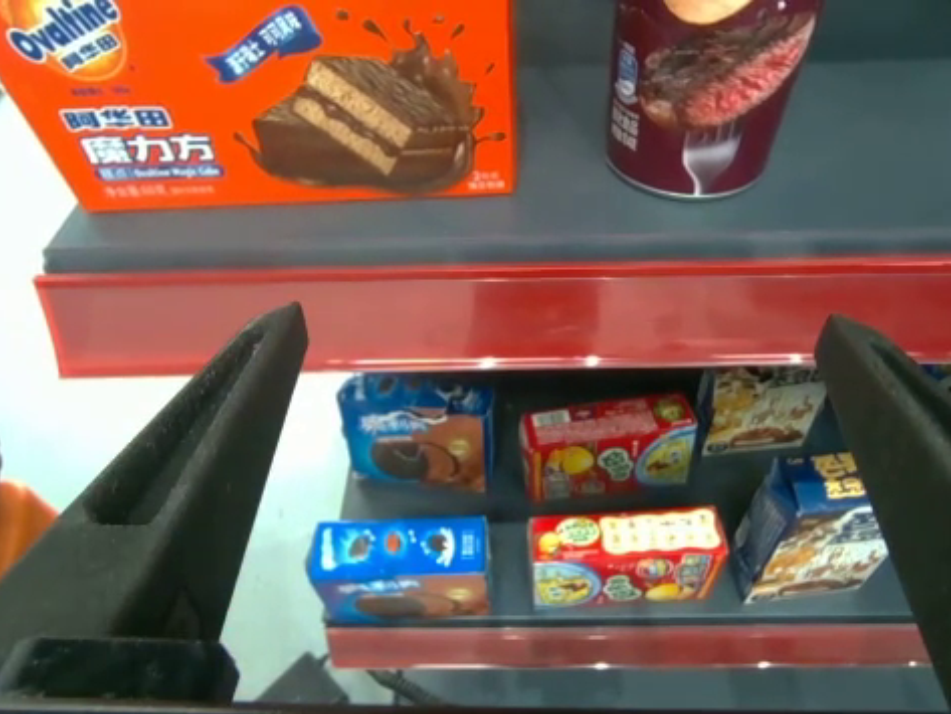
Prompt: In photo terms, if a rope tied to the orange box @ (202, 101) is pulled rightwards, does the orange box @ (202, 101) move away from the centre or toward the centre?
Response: Toward the centre

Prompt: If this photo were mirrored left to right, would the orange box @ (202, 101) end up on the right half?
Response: Yes

